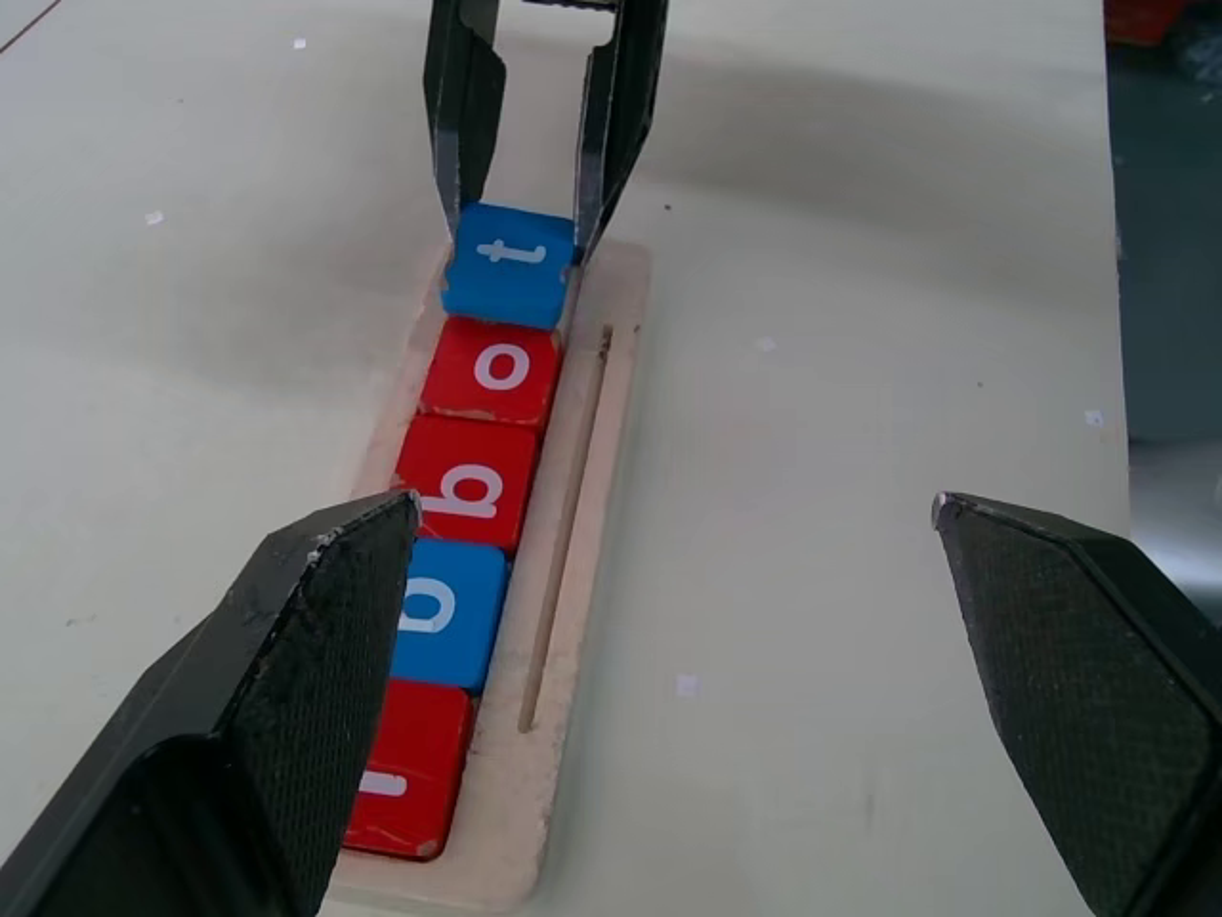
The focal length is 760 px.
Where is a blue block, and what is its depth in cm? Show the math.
Pixel: (506, 276)
Edge pixels: (452, 256), (565, 277)
Apparent size = sqrt((565 - 452)^2 + (277 - 256)^2) = 115 px
Actual size ≈ 2.9 cm
Distance = focal length * actual size / apparent size = 760 * 2.9 / 115 = 19.2 cm
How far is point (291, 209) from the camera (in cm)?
22.6
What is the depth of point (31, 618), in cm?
16.4
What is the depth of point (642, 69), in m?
0.17
